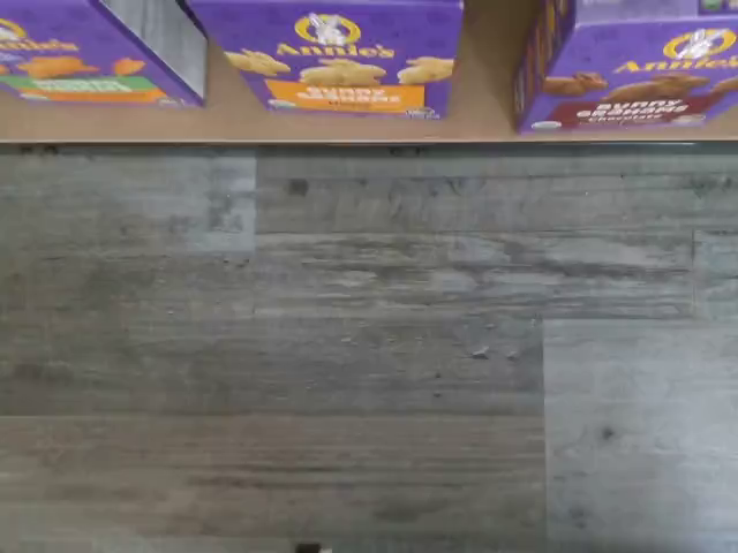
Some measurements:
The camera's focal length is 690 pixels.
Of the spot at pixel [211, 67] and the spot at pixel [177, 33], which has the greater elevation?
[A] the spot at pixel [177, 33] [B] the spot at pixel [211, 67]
[A] the spot at pixel [177, 33]
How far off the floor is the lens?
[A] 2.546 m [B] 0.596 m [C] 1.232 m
[B] 0.596 m
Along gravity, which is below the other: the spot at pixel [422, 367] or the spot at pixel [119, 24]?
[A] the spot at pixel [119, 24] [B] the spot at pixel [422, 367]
[B] the spot at pixel [422, 367]
